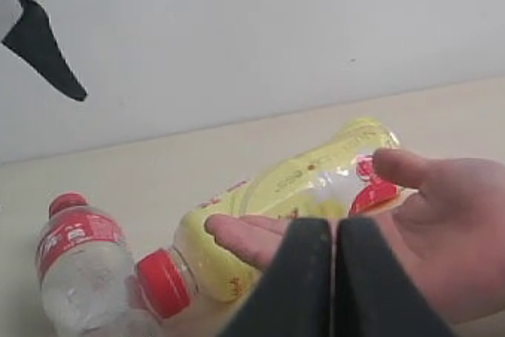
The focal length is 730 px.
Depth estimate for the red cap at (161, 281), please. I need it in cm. ~46.1 centimeters
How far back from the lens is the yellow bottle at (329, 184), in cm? ~50.1 centimeters
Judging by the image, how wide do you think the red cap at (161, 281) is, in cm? ~2.4 centimeters
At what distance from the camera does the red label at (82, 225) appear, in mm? ~504 millimeters
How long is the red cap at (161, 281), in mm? ~40 millimeters
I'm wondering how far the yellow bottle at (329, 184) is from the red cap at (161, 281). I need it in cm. ~12.5 centimeters
